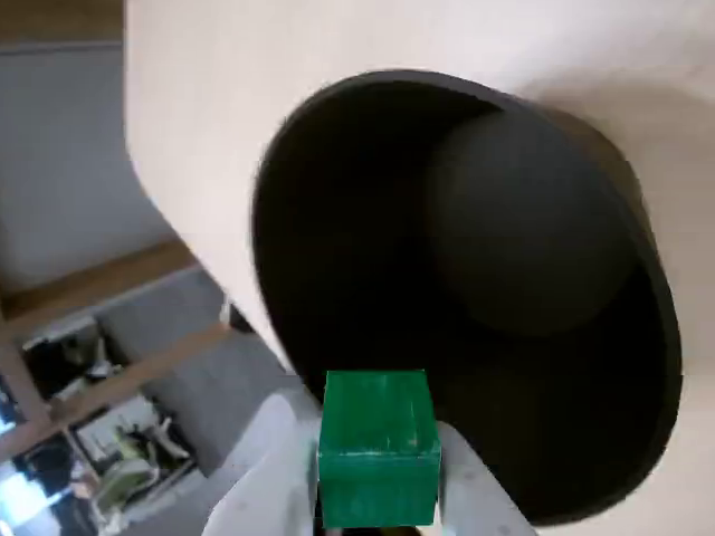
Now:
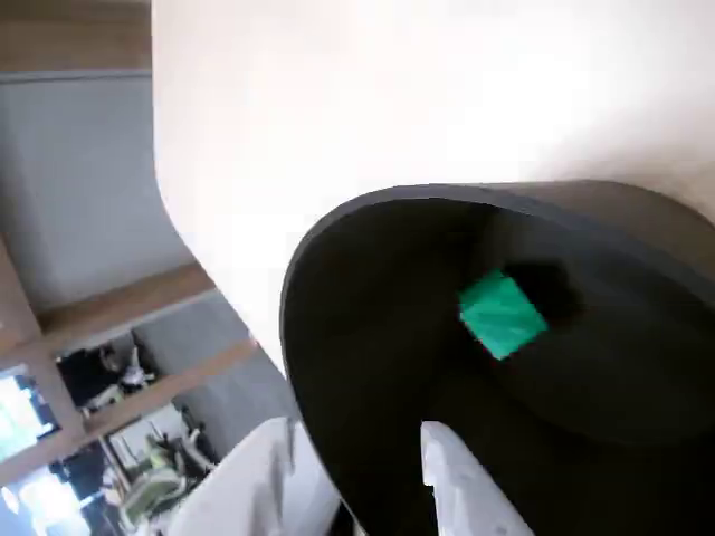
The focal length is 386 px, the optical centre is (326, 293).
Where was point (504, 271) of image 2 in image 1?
moved
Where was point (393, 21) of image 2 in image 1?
out of view
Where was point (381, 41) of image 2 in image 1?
out of view
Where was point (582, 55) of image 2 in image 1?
out of view
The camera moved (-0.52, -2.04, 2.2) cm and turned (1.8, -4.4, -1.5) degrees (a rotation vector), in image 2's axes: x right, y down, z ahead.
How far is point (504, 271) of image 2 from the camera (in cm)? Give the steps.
Match in image 1: it moved, so can't triangulate
Depth ≈ 17.2 cm
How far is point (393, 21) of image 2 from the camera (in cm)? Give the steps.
Match in image 1: out of view, so can't triangulate
Depth ≈ 17.2 cm
